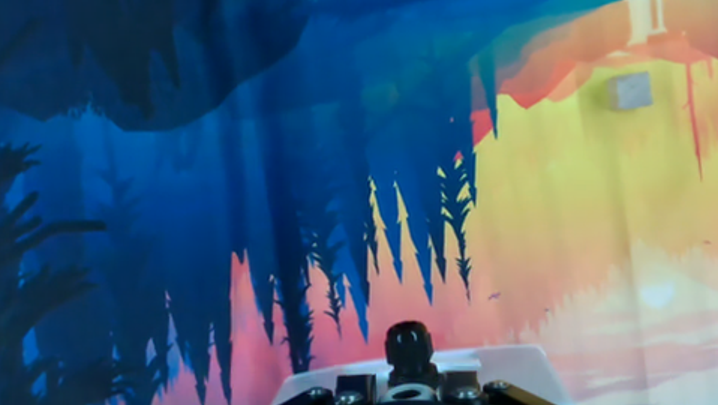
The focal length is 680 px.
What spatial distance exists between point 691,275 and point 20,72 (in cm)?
49.2

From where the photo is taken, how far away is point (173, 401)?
51.2 centimetres

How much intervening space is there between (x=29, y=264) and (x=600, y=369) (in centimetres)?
41.9

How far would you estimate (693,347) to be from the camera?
0.464 meters

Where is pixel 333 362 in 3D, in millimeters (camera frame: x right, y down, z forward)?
(-19, 117, 497)

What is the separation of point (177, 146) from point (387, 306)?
0.616ft

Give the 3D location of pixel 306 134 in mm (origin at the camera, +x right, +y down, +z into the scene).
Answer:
(-37, -48, 482)

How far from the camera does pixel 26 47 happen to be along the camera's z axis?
0.494m

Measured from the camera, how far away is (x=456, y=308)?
18.98 inches

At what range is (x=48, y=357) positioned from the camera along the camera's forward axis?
1.701 feet

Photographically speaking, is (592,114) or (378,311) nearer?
(592,114)

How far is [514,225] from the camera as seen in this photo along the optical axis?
1.548 feet

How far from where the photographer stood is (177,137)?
49.1 cm

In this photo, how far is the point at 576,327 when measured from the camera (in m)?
0.472

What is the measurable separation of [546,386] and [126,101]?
0.360m

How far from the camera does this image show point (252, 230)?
19.42 inches

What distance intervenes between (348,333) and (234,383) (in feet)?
0.303

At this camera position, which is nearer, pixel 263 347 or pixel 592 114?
pixel 592 114

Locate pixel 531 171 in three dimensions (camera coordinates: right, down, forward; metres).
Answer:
(0.121, -0.022, 0.467)

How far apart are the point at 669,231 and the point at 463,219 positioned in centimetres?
14.3

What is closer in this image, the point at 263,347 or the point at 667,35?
the point at 667,35
